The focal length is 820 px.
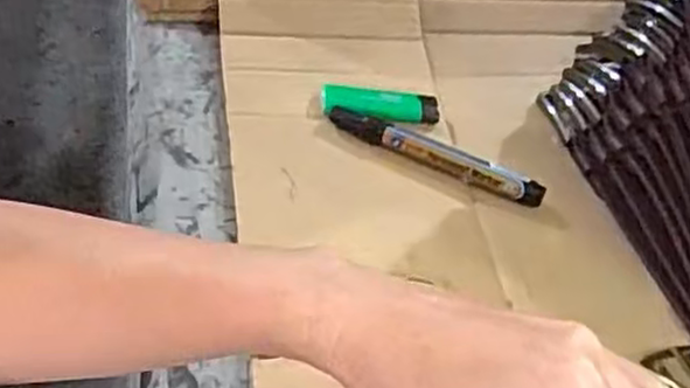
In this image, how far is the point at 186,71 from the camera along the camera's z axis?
0.570m

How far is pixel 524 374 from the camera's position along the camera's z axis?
0.848ft

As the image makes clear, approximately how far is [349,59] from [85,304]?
33.7 cm

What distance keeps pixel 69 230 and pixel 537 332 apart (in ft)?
0.598

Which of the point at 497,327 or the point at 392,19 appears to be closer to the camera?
the point at 497,327

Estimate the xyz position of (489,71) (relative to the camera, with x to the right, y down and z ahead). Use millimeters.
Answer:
(107, -90, 607)

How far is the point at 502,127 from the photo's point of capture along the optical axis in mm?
569

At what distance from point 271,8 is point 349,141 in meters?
0.139

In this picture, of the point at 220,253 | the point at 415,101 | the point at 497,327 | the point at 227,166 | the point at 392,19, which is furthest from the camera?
the point at 392,19

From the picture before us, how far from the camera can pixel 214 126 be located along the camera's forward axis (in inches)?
21.02

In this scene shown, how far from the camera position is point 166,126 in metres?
0.525

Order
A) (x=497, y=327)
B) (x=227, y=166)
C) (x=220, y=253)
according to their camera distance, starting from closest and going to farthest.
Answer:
(x=497, y=327) < (x=220, y=253) < (x=227, y=166)

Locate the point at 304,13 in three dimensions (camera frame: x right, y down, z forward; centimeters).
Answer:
(-3.0, -13.3, 60.5)

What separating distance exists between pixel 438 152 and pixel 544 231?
0.083 metres

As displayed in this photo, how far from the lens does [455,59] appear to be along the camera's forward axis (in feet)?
2.001

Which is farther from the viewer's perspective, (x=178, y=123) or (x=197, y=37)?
(x=197, y=37)

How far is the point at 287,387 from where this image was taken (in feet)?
1.303

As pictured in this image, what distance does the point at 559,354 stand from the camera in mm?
260

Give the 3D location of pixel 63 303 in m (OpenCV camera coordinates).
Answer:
(-0.103, 0.040, 0.299)

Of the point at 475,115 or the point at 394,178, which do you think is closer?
the point at 394,178

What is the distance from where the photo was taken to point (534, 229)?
0.505m

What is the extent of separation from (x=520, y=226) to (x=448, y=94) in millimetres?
126

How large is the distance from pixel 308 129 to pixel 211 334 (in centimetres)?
25.7
